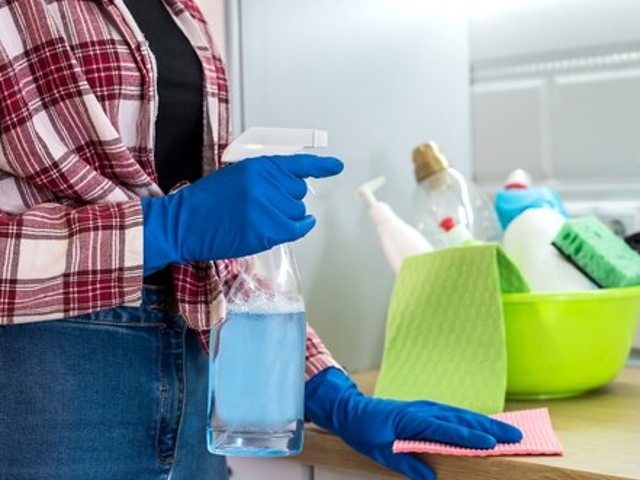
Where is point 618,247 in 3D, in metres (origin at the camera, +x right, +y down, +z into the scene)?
(0.36, 0.01, 1.38)

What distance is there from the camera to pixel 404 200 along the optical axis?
1.66m

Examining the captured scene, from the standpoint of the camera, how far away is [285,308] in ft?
3.33

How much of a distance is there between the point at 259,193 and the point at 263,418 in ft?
0.68

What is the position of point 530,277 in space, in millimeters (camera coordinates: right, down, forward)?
(249, 45, 1347)

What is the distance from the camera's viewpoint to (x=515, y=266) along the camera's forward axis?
1.28 m

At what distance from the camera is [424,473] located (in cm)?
107

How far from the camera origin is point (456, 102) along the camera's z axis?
1744mm

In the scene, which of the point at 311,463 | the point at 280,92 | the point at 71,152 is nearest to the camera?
the point at 71,152

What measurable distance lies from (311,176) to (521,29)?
827 millimetres

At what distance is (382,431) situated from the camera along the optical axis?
1093 millimetres

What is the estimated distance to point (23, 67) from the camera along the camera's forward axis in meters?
0.97

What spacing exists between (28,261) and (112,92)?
19 cm

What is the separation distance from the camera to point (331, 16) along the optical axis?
1.56 m

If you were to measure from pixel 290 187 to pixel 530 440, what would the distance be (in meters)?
0.34

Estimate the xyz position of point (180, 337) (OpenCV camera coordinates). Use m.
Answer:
(-0.13, 0.09, 1.03)

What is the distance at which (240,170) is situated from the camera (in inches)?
37.2

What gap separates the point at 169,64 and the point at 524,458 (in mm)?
493

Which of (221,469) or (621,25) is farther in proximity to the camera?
(621,25)

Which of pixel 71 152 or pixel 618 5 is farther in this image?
pixel 618 5

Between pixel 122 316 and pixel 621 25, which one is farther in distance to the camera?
pixel 621 25

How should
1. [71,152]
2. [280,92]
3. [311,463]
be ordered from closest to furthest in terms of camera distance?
[71,152] → [311,463] → [280,92]

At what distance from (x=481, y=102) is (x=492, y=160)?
92 millimetres
